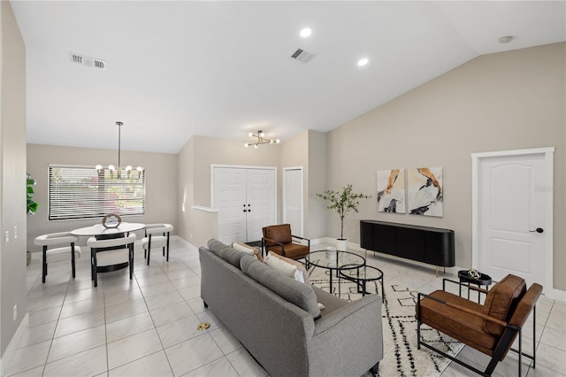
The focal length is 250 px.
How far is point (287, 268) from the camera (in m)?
2.308
